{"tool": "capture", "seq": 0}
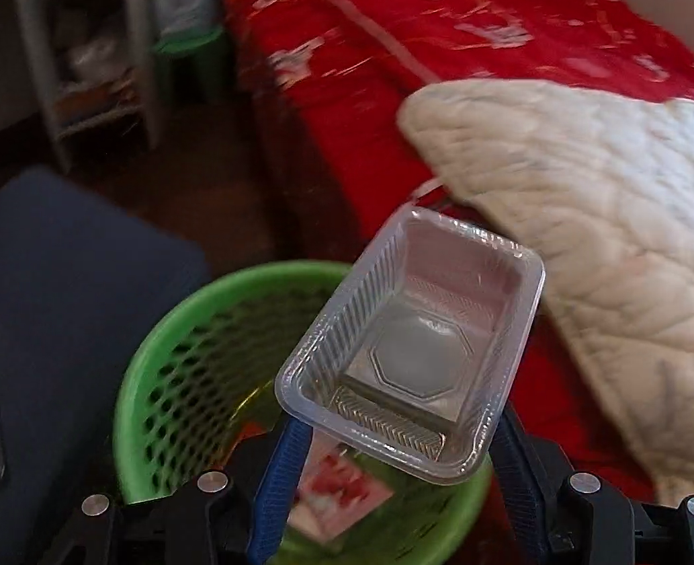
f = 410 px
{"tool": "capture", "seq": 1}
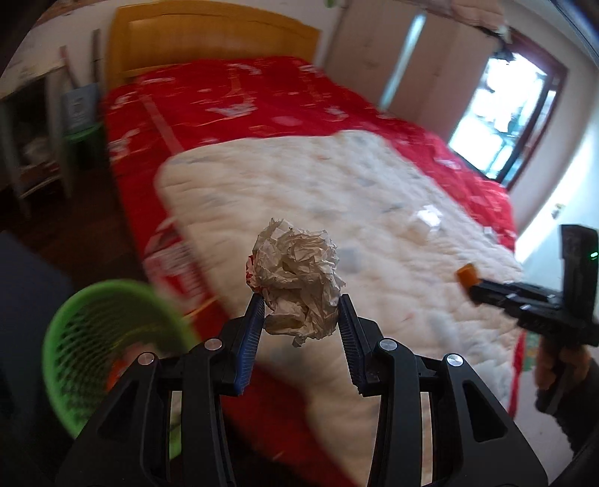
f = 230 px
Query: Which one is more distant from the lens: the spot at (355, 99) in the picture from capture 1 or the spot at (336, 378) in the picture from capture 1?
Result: Farther: the spot at (355, 99) in the picture from capture 1
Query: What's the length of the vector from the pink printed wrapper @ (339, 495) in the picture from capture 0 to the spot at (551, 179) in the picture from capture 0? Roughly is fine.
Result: Straight line: 36 centimeters.
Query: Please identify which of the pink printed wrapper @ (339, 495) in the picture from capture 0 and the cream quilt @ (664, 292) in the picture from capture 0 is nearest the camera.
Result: The cream quilt.
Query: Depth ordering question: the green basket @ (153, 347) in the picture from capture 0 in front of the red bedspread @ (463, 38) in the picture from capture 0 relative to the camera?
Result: Yes.
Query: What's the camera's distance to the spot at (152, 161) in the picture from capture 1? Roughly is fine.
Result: Estimated at 45 centimeters.
